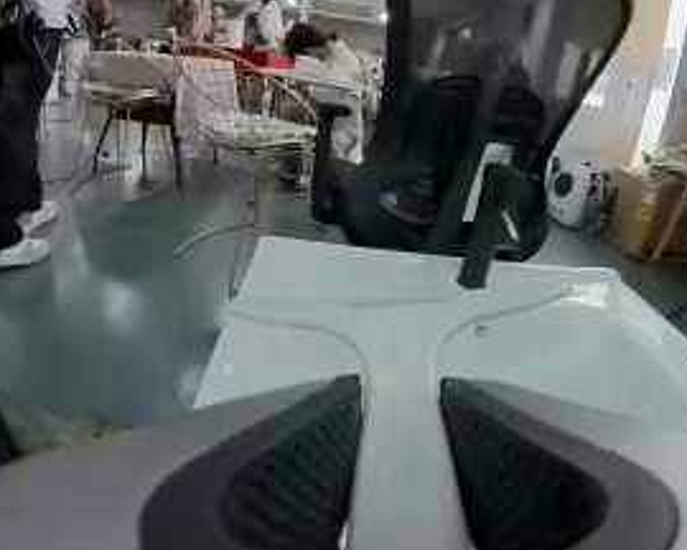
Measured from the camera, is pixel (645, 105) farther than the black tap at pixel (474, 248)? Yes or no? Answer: yes
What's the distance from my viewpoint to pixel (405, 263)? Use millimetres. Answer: around 554 millimetres
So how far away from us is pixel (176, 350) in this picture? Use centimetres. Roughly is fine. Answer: around 102 centimetres
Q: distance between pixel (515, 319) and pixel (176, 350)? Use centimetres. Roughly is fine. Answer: around 87 centimetres
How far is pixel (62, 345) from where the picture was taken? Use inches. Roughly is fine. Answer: around 38 inches
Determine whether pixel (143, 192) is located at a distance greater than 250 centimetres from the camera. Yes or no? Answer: no
